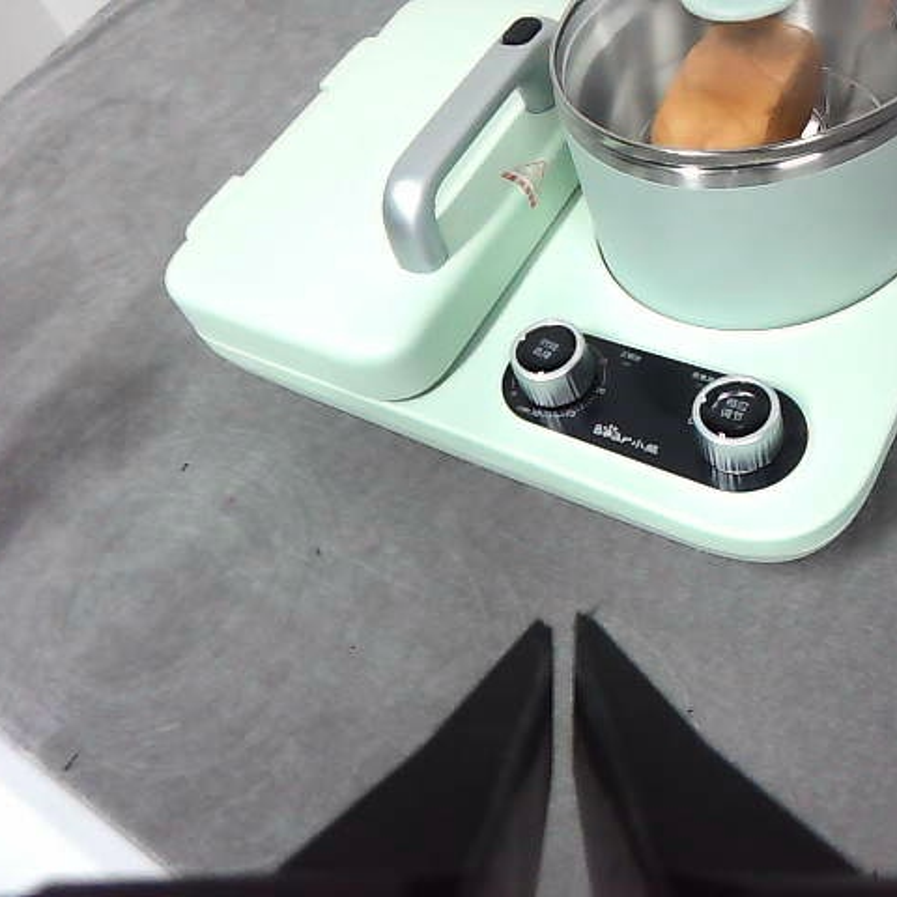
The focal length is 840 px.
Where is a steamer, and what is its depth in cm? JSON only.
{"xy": [767, 206], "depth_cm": 30.0}
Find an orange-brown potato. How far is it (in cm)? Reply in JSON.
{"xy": [737, 88], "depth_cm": 31.2}
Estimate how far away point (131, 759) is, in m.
0.382
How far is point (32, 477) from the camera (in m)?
0.498
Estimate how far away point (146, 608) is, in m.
0.426
